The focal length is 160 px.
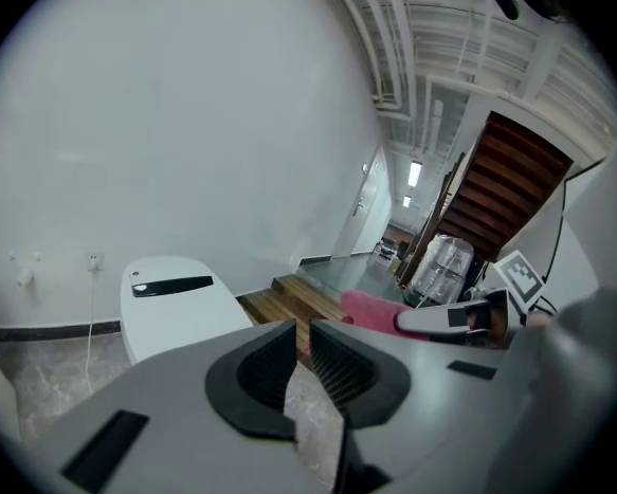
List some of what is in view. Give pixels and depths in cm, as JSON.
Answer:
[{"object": "lid", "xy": [178, 307], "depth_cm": 39.6}, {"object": "cloth", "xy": [368, 311], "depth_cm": 18.3}]

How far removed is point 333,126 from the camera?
1179mm

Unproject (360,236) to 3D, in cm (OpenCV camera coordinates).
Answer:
(113.1, -22.9, 339.6)

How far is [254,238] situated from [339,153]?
1157 millimetres

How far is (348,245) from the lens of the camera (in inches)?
117.25

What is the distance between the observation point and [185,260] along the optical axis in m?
0.581

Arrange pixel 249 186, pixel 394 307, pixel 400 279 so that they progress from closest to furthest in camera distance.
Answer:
pixel 394 307 < pixel 249 186 < pixel 400 279

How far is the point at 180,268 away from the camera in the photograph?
513 mm

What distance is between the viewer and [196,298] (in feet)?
1.528

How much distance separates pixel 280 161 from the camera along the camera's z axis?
94.6 centimetres

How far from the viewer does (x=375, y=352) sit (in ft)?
0.214

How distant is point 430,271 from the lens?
71.34 inches

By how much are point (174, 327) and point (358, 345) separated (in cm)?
51.7

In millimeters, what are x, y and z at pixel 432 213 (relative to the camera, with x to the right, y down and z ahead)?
(2342, -629, 2576)

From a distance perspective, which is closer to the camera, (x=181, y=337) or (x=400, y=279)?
(x=181, y=337)

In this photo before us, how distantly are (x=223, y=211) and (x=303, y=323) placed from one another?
1.004 metres

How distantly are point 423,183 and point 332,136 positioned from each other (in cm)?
346.2

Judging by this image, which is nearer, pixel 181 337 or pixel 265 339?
pixel 265 339
